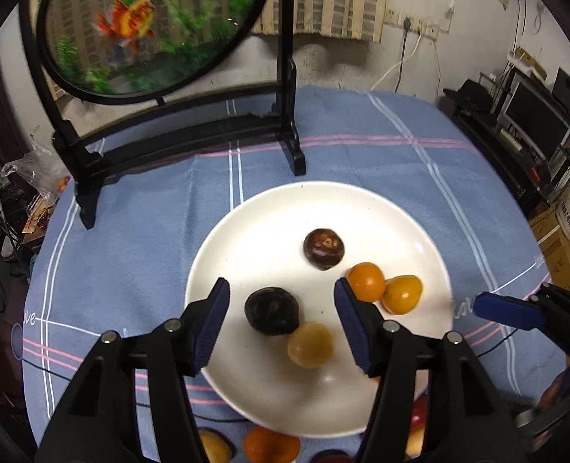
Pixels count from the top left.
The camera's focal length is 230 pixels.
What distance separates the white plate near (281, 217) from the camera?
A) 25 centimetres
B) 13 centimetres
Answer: A
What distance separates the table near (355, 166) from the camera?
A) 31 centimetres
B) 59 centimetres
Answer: A
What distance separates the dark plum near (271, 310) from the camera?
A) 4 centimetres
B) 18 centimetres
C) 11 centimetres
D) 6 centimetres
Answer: B
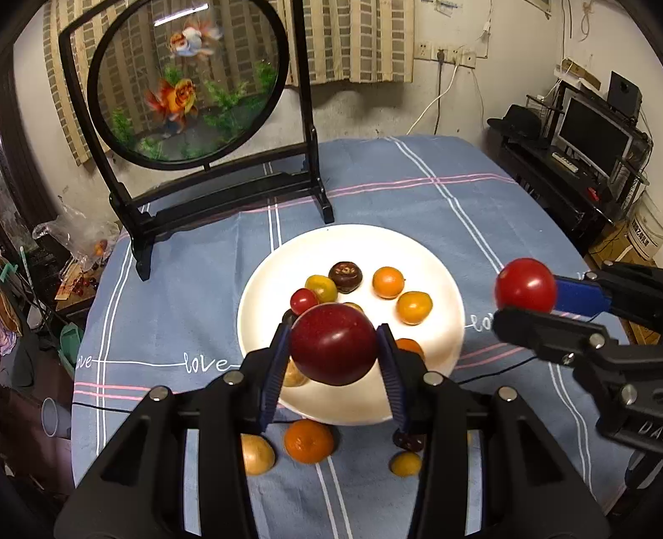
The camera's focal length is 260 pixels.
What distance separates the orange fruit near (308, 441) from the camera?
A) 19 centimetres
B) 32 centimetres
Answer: A
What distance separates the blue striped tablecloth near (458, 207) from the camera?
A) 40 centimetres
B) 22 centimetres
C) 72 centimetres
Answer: A
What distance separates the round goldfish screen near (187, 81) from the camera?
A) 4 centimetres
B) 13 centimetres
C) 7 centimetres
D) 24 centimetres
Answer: D
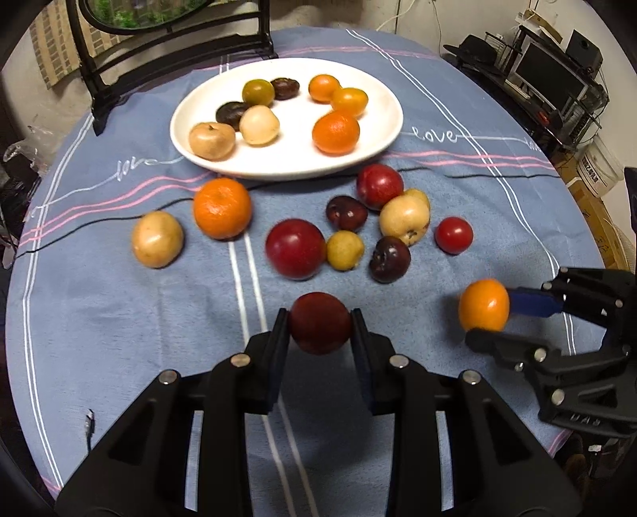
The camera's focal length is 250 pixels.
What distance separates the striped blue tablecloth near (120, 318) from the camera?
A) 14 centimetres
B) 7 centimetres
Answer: A
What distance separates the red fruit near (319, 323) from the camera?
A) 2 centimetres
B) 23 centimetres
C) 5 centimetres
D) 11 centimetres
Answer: D
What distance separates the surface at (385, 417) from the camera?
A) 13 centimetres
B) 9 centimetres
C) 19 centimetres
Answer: A
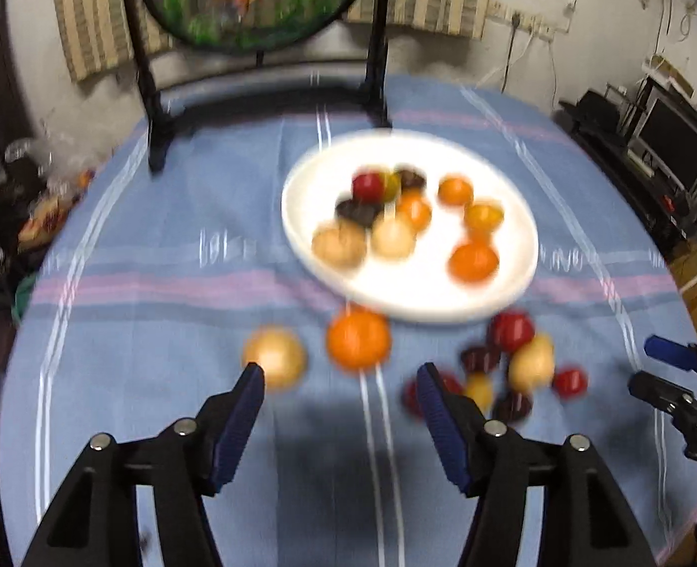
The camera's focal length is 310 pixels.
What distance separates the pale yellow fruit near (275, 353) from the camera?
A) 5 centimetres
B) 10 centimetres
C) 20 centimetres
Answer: C
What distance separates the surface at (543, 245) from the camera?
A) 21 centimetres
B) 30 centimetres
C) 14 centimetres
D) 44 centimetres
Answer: B
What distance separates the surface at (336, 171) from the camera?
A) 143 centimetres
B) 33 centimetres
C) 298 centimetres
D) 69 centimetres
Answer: B
